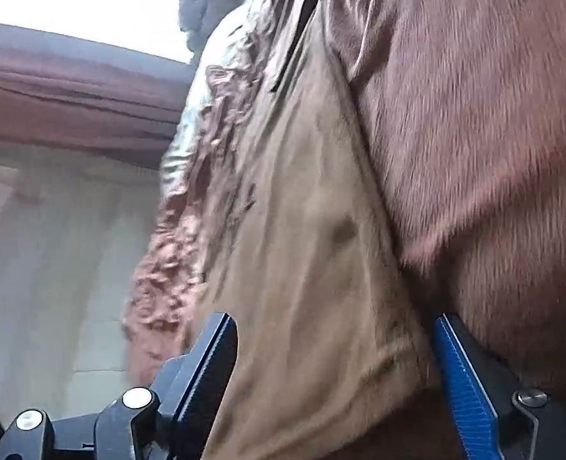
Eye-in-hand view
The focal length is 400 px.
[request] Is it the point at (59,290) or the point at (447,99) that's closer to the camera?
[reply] point at (447,99)
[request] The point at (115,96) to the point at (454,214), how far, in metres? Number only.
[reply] 1.97
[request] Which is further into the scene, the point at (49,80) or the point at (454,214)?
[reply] point at (49,80)
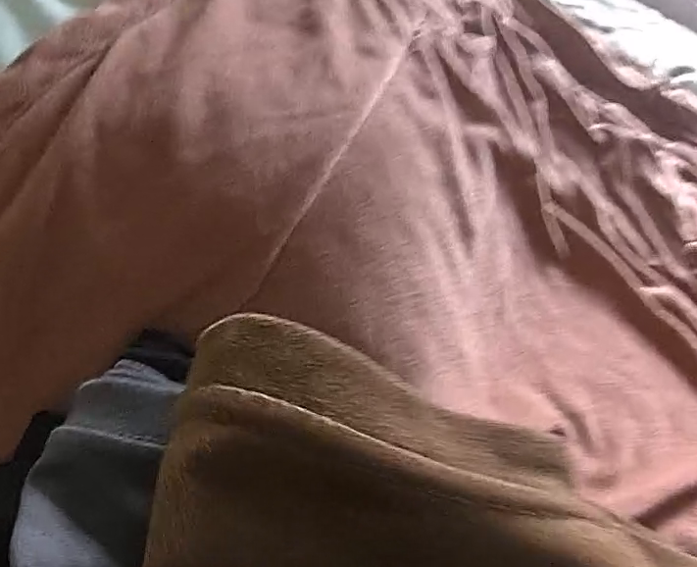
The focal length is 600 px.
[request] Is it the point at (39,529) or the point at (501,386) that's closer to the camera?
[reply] point at (39,529)
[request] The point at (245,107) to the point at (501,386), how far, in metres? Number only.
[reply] 0.16
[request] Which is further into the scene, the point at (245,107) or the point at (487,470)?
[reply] point at (245,107)
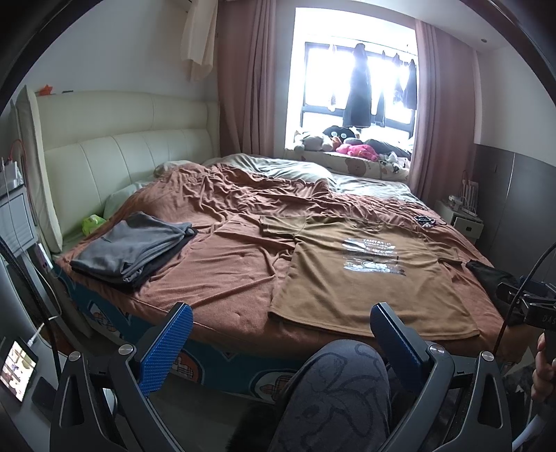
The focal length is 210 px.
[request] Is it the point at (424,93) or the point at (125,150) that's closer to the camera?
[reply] point at (125,150)
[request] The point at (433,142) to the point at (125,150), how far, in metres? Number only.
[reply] 2.36
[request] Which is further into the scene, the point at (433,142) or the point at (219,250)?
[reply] point at (433,142)
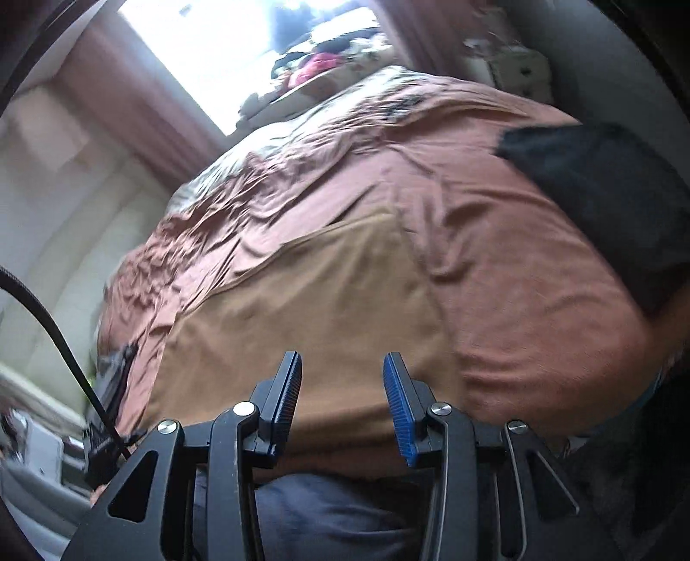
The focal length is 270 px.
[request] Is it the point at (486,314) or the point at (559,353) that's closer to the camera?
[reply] point at (559,353)
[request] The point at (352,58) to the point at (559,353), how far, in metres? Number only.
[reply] 1.96
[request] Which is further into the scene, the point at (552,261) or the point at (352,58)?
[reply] point at (352,58)
